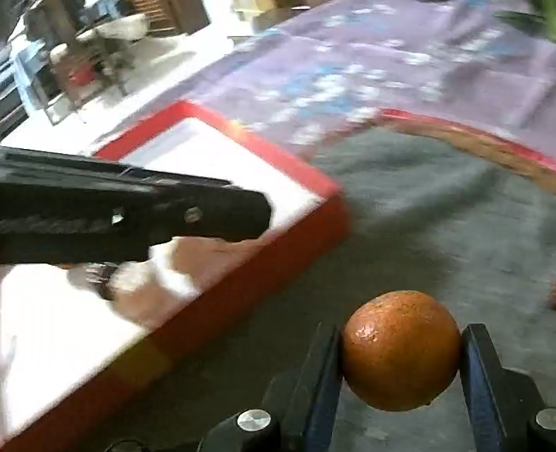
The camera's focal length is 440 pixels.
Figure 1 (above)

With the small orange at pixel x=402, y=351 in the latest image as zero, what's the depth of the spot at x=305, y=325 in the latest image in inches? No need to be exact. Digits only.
4
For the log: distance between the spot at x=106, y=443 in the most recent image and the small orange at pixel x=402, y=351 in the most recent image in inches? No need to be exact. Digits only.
7
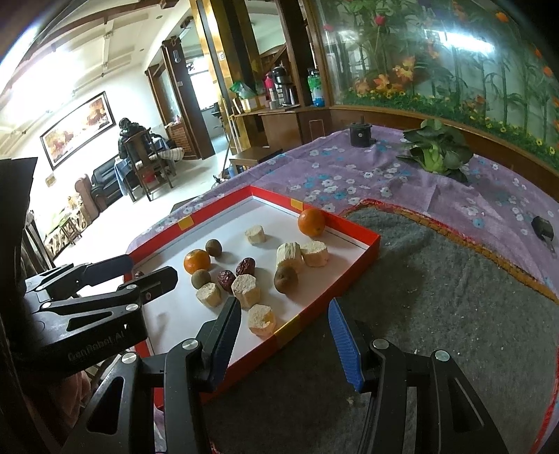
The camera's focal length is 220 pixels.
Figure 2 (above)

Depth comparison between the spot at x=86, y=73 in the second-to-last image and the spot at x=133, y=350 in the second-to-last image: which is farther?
spot at x=86, y=73 in the second-to-last image
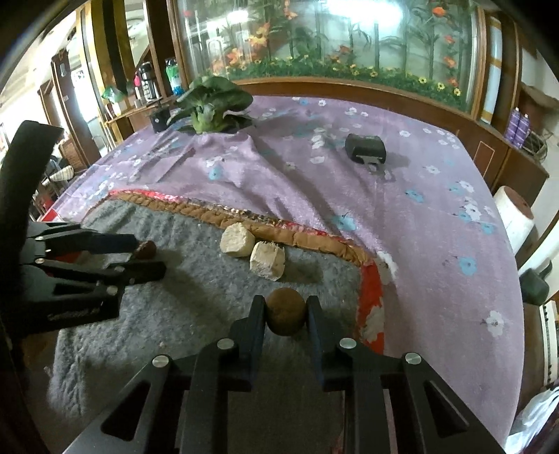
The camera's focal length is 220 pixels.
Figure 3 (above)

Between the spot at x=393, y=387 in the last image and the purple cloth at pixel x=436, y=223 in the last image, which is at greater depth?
purple cloth at pixel x=436, y=223 in the last image
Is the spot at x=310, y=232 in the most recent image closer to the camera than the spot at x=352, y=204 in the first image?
Yes.
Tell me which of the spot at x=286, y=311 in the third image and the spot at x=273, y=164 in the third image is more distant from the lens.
spot at x=273, y=164 in the third image
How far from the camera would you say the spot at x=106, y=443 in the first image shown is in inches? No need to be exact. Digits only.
8
